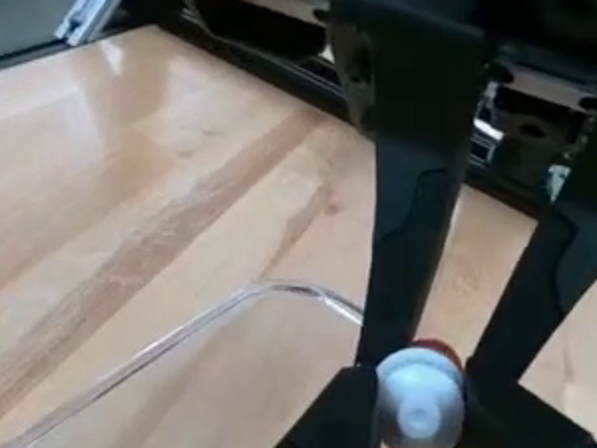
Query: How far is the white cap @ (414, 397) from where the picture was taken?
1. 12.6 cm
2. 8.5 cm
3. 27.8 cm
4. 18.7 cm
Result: 2. 8.5 cm
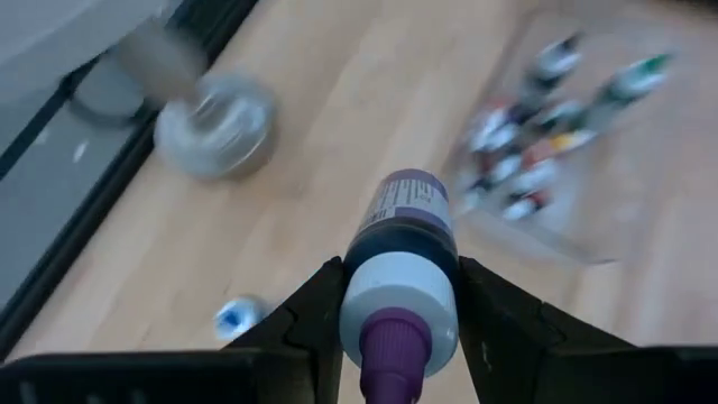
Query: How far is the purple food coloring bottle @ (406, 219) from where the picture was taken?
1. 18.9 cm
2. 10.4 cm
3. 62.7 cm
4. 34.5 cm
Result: 2. 10.4 cm
